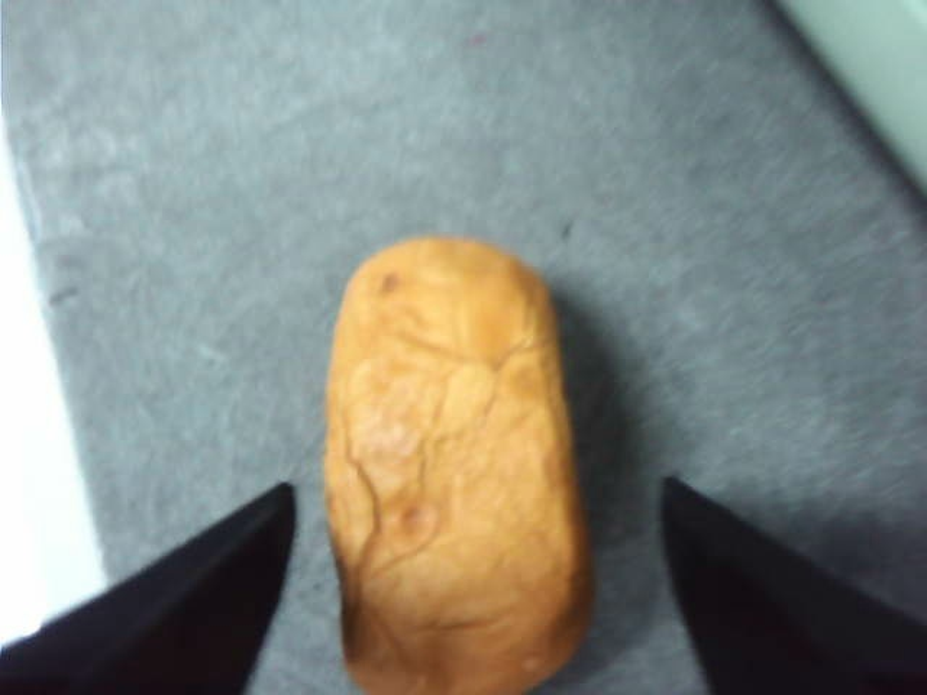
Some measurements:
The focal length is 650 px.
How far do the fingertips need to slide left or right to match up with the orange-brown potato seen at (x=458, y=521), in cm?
Best guess: 0.4 cm to the left.
